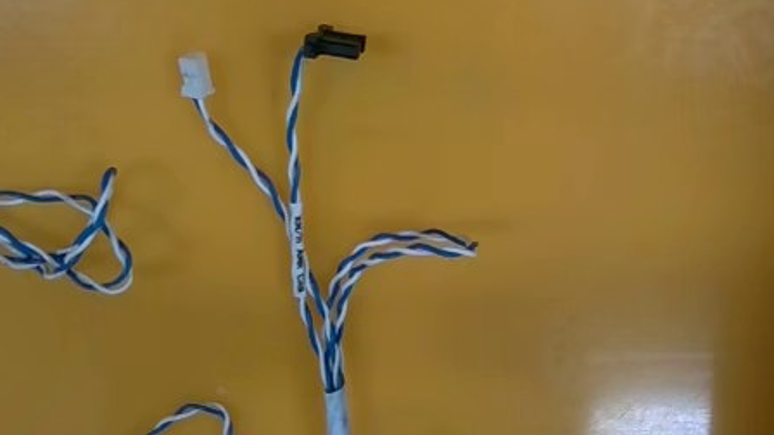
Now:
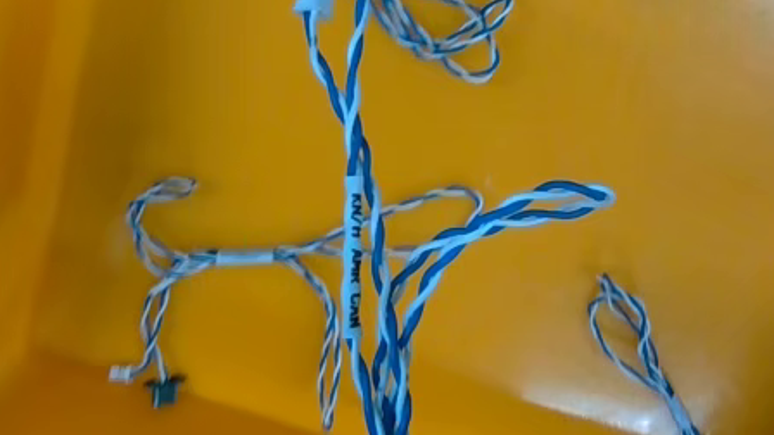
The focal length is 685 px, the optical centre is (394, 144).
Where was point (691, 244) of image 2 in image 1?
[515, 379]
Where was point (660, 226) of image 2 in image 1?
[465, 372]
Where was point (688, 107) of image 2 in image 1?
[427, 221]
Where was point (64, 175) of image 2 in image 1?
out of view
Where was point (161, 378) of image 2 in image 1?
out of view
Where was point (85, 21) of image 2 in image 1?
out of view
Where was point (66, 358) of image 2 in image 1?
out of view
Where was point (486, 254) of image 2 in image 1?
out of view
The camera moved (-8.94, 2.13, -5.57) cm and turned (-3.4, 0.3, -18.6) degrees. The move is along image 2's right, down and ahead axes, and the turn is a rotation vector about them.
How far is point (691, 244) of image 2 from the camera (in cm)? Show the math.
Same point in image 1: (515, 379)
Lens distortion: small
Without the rotation = (515, 379) rotated by (3.4, -0.3, 18.6) degrees = (436, 360)
Parallax in x = 436 - 691 = -255 px
Pixels from centre = 436 - 394 = 42 px
Depth = (focal length · move right - pixels from centre · move ahead) / parallax = (685 · (-8.94) - 42 · (-5.57)) / (-255) = (-6123.9 - (-233.94)) / (-255) = -5889.96 / (-255) = 23.1 cm
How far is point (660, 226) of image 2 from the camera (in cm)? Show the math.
Same point in image 1: (465, 372)
Lens distortion: small
Without the rotation = (465, 372) rotated by (3.4, -0.3, 18.6) degrees = (392, 338)
Parallax in x = 392 - 660 = -268 px
Pixels from centre = 392 - 394 = -2 px
Depth = (focal length · move right - pixels from centre · move ahead) / parallax = (685 · (-8.94) - (-2) · (-5.57)) / (-268) = (-6123.9 - 11.14) / (-268) = -6135.04 / (-268) = 22.9 cm
